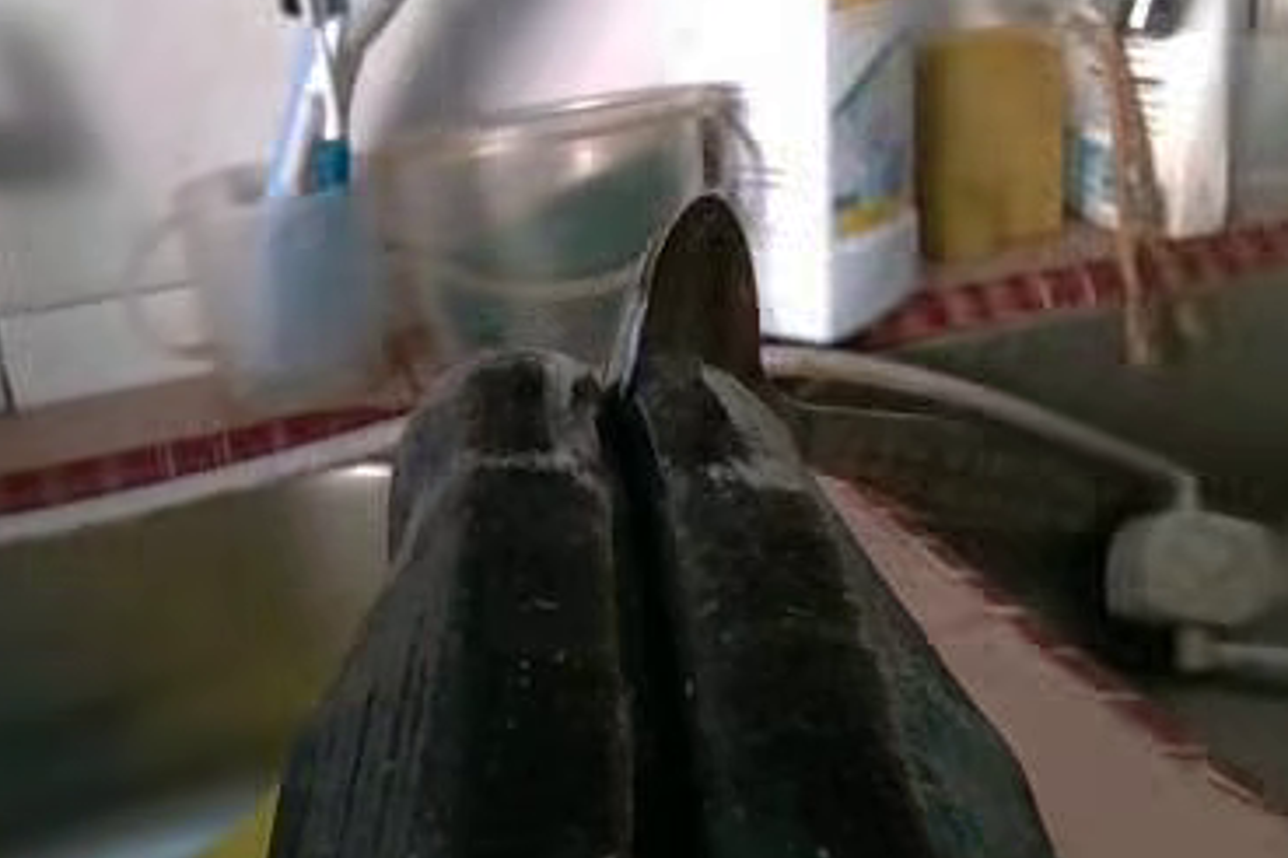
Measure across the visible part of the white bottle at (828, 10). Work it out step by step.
Physical size ≈ 8.3 cm
Opposite edges: (694, 10), (918, 10)
Size in the image = 918 − 694 = 224 px
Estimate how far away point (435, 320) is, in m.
0.48
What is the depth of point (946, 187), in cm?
58.6
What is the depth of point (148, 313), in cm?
54.0
